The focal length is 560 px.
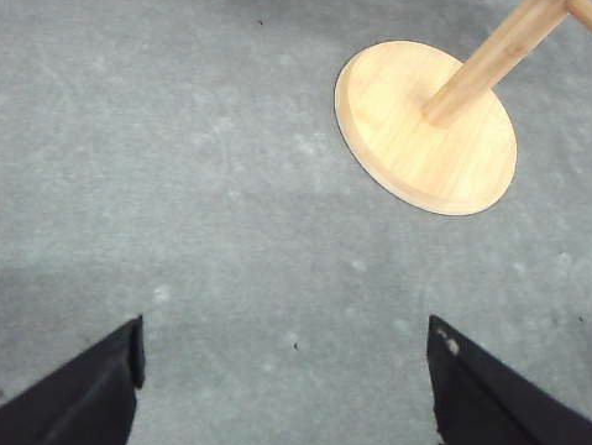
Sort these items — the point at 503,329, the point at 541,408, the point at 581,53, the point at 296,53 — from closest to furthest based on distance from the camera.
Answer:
the point at 541,408
the point at 503,329
the point at 296,53
the point at 581,53

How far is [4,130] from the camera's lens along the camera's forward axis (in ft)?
1.02

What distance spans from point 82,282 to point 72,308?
0.01 metres

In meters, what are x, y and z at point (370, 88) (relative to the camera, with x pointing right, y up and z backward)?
(0.055, 0.100, -0.414)

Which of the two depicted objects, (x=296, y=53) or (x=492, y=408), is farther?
(x=296, y=53)

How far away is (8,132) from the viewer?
313 millimetres

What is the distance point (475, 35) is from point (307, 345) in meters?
0.34

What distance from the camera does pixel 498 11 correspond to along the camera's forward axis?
540 millimetres

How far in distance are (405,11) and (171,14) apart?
21.2cm

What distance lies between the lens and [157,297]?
303 millimetres

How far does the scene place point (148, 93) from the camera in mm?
357

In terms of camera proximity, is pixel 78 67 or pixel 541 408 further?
pixel 78 67

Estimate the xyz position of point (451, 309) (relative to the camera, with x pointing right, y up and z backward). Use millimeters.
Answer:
(101, -56, -369)

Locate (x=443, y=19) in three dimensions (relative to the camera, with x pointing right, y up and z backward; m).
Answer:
(0.132, 0.183, -0.504)

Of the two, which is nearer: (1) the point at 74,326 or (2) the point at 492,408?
(2) the point at 492,408

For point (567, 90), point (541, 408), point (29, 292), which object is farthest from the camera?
point (567, 90)

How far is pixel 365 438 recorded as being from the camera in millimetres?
312

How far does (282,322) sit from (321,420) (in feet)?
0.18

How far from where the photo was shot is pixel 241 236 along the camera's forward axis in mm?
338

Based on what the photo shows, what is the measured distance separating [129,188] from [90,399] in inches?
9.52

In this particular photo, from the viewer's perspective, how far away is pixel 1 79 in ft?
1.07

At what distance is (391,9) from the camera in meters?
0.48

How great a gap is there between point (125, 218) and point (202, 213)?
0.146ft
